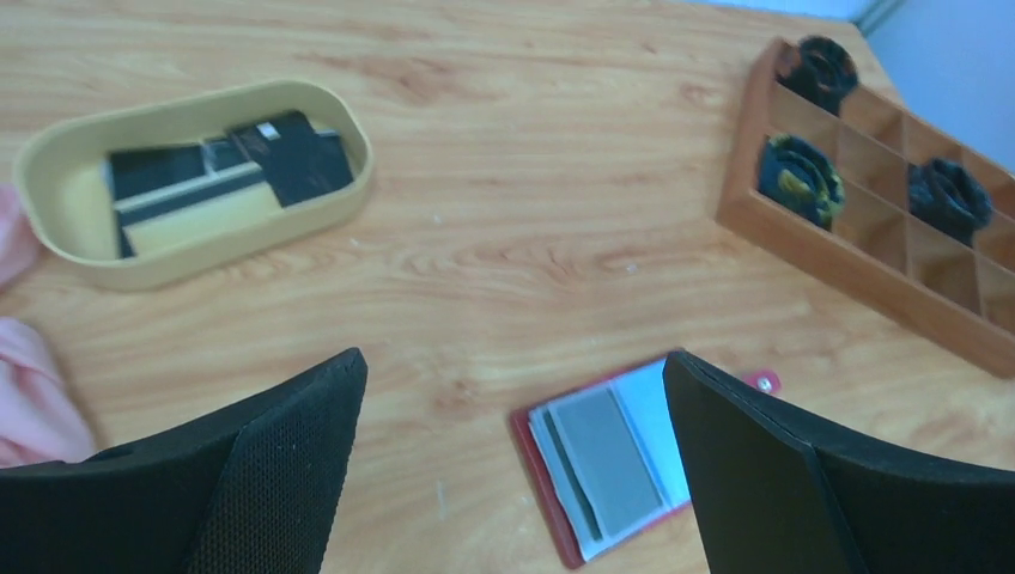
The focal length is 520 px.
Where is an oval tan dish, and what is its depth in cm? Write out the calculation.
Position in the image: (188, 239)
Endpoints: (181, 99), (213, 267)
Size in pixels = √((213 − 181)² + (267 − 99)²) = 171 px
Real size ≈ 11.1 cm
Depth = focal length × real size ÷ size in pixels = 520 × 11.1 ÷ 171 = 33.8 cm
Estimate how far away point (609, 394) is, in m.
0.365
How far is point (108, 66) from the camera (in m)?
0.369
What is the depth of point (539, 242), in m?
0.417
